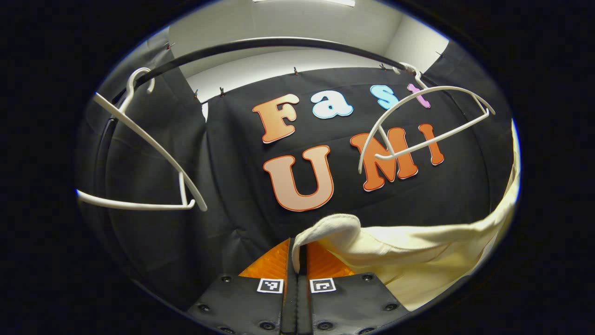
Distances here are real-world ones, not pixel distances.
[INFO] the point at (220, 85) → the point at (252, 190) length: 116 centimetres
[INFO] the point at (252, 190) z-depth: 72 centimetres
[INFO] the point at (220, 85) or the point at (305, 189) farther away: The point at (220, 85)
[INFO] the point at (285, 225) camera depth: 65 centimetres
[INFO] 3D dist the point at (191, 166) to the point at (198, 82): 127 centimetres
[INFO] farther from lens, the point at (191, 166) or the point at (198, 82): The point at (198, 82)
